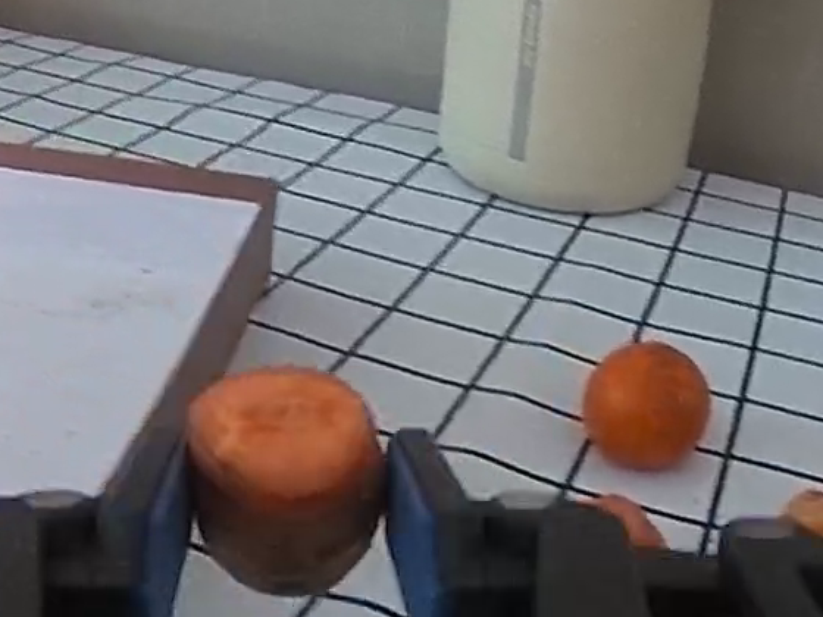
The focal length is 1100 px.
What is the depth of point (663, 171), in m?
0.516
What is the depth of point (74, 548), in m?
0.096
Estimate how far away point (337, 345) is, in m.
0.398
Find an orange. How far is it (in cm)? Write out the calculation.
Location: (648, 392)
Edges: (601, 451), (691, 360)
Apparent span = √((691 − 601)² + (451 − 360)²) = 128 px
Actual span ≈ 4.0 cm
Depth = focal length × actual span / apparent span = 1100 × 4.0 / 128 = 34.4 cm
